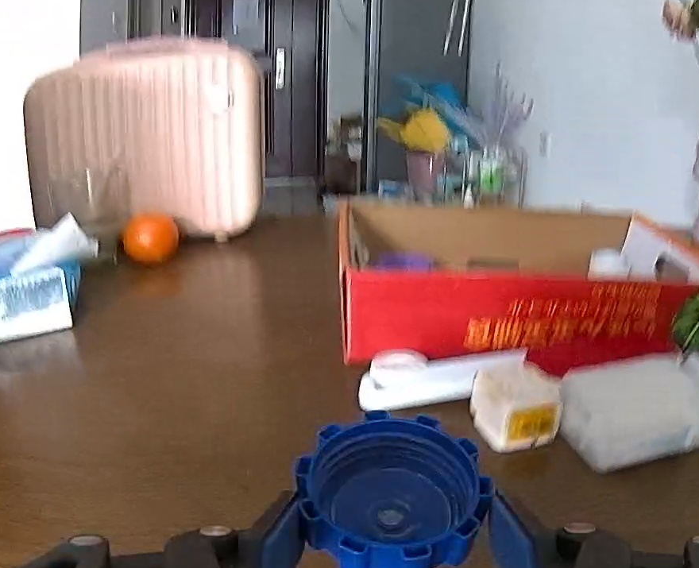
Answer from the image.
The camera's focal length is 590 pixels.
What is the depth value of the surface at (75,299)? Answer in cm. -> 52.9 cm
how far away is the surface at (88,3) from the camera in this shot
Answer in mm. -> 2571 mm
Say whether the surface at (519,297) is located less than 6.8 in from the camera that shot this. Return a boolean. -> false
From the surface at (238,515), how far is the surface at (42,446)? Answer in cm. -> 15.0 cm
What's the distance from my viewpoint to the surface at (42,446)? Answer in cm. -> 33.3 cm
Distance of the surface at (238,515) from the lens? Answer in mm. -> 282 mm
